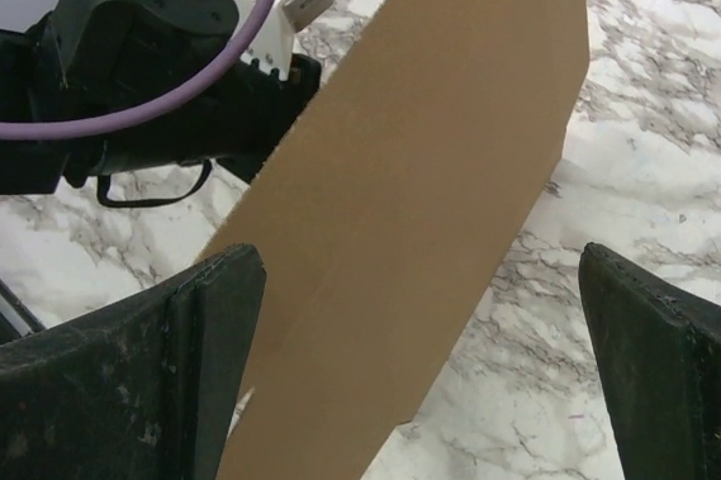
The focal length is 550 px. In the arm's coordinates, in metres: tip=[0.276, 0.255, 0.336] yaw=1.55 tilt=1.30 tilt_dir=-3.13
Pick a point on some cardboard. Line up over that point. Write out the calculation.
Cardboard: pixel (380, 213)
Going straight down, the gripper lands at: (489, 374)
Error right in the picture ≈ -0.035 m
Error up in the picture ≈ 0.051 m
Picture right, in the arm's axes = (cos(yaw), sin(yaw)) = (cos(1.55), sin(1.55)) = (0.021, 1.000)
Picture up, in the arm's axes = (-sin(yaw), cos(yaw)) = (-1.000, 0.021)
Move = error right * picture right + error up * picture up = -0.035 * (0.021, 1.000) + 0.051 * (-1.000, 0.021) = (-0.052, -0.034) m
New position = tip + move = (0.276, 0.255) + (-0.052, -0.034) = (0.224, 0.221) m
Length of the move = sqrt((-0.052)^2 + (-0.034)^2) = 0.062 m
Lined up to begin with (within 0.02 m)? 0.062 >= 0.02, so no
